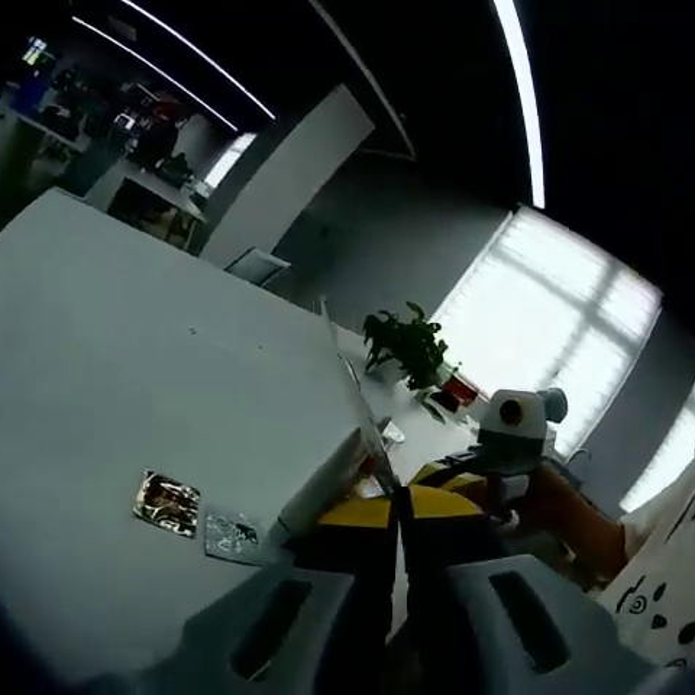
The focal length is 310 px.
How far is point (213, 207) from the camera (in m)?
2.38
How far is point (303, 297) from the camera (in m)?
3.30
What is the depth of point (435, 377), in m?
1.25
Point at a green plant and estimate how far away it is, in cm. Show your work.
Position in the image: (410, 343)
Edges: (364, 324), (442, 359)
Span in pixels = √((442 − 364)² + (359 − 324)²) = 85 px
Actual span ≈ 34.9 cm
Depth = focal length × actual span ÷ span in pixels = 310 × 34.9 ÷ 85 = 127.3 cm
